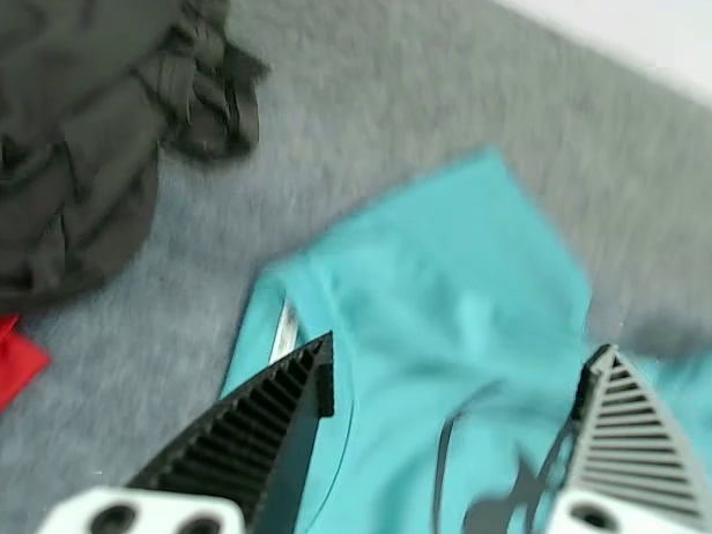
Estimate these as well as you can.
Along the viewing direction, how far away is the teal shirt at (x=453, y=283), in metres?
0.283 m.

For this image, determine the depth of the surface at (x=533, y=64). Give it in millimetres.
364 mm.

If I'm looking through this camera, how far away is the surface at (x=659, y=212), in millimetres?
329 mm.

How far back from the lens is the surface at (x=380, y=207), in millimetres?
295 mm.

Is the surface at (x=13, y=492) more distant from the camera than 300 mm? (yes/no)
No.

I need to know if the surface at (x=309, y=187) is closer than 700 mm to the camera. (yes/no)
Yes.

